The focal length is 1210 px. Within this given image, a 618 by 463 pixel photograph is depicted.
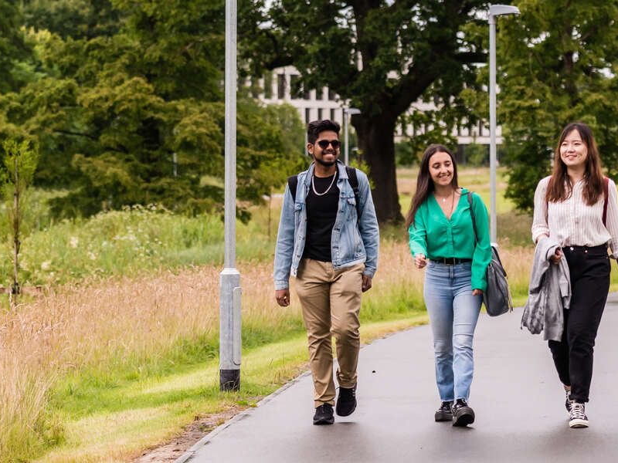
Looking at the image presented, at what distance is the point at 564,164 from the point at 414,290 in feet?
39.9

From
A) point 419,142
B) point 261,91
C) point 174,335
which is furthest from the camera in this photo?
point 261,91

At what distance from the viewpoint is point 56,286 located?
17435mm

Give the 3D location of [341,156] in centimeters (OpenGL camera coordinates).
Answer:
(185, 427, -6874)

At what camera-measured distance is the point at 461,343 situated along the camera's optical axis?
7.60 m

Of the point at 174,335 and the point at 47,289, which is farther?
the point at 47,289

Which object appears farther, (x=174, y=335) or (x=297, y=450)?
(x=174, y=335)

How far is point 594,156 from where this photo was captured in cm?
747

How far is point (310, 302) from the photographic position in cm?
765

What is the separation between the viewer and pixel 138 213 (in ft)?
94.4

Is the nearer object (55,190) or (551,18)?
(551,18)

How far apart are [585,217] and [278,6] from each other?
107 feet

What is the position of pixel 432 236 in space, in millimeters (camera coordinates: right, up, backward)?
(776, -32, -7654)

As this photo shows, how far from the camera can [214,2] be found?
36.6 m

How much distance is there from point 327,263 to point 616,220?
178cm

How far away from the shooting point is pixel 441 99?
40.2 meters

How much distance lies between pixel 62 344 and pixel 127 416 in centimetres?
221

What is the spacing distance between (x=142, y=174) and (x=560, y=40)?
12.8m

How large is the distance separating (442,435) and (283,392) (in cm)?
221

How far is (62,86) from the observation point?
37.0 metres

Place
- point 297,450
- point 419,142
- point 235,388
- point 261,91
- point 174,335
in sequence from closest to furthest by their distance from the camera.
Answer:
point 297,450, point 235,388, point 174,335, point 419,142, point 261,91

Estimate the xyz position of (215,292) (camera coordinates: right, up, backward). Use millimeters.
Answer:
(-1146, -741, -14723)

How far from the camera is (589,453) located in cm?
680
